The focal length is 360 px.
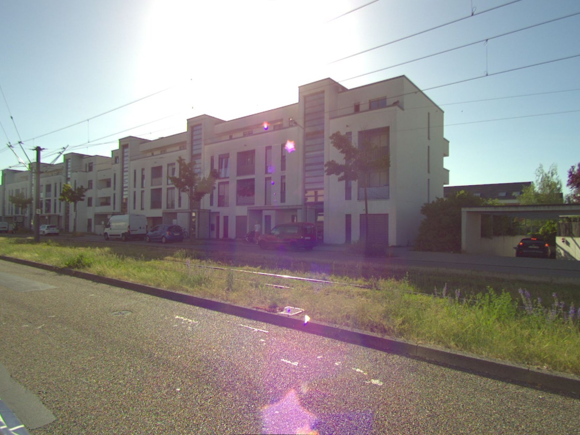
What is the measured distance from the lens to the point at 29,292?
7.41 metres

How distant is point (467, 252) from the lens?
20594mm

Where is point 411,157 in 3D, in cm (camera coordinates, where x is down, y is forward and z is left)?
(-453, 2832, -932)

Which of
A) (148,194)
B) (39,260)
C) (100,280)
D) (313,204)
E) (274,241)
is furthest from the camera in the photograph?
(148,194)

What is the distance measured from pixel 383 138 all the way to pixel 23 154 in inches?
1051

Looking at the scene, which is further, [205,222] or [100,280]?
[205,222]

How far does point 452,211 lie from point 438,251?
9.48ft

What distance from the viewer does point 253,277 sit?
10.3 m

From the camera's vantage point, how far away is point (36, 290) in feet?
25.0

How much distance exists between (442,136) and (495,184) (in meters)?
41.4

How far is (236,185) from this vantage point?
3568cm

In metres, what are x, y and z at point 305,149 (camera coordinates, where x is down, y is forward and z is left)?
(-4.82, 26.61, -1.09)

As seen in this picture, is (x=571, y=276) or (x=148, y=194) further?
(x=148, y=194)

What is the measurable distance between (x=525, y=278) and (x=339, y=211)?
18.2 metres

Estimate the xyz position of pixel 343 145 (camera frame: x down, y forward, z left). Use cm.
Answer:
(-365, 1912, -281)

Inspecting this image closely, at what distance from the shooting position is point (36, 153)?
26794mm

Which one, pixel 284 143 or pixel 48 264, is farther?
pixel 284 143

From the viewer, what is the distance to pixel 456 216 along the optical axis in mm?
21926

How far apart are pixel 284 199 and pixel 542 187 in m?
40.2

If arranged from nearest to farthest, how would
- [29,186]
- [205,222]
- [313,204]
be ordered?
[313,204] < [205,222] < [29,186]

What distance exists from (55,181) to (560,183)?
257 feet

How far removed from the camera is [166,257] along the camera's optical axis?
622 inches

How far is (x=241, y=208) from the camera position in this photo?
115 feet
